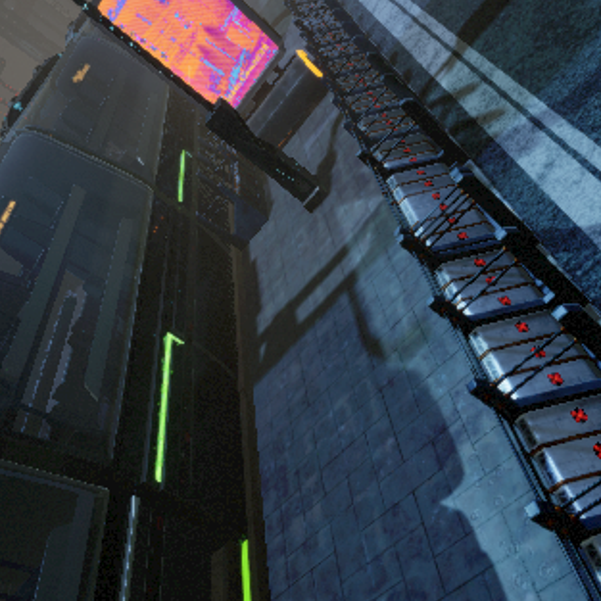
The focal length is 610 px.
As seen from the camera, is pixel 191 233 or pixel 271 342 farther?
pixel 191 233

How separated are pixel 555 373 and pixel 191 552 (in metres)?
4.78

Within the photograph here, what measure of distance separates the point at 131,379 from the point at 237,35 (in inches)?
572

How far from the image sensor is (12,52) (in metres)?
78.6

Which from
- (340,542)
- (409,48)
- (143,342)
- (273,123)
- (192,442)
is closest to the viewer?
(340,542)

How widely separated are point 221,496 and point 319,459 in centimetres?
160

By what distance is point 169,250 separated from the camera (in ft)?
41.0

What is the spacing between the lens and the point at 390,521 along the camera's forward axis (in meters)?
6.26

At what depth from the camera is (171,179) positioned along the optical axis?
15.3 meters

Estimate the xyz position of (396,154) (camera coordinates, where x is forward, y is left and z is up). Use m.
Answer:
(9.34, -1.43, 2.04)

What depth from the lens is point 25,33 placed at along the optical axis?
4806 centimetres

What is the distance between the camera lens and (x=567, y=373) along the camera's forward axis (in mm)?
4997

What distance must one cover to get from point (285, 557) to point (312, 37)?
12693 mm

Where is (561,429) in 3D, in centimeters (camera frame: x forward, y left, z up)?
(453, -202, -101)

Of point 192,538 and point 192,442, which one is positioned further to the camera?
point 192,442

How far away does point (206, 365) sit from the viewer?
10.5 metres

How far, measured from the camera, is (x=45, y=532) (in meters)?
7.78

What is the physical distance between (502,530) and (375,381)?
300 cm

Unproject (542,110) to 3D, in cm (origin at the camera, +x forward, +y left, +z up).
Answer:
(813, -311, 235)

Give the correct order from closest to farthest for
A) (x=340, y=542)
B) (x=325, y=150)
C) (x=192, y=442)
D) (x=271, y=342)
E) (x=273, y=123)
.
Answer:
(x=340, y=542), (x=192, y=442), (x=271, y=342), (x=325, y=150), (x=273, y=123)

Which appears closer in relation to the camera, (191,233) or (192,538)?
(192,538)

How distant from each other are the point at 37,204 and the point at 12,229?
194cm

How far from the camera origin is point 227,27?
794 inches
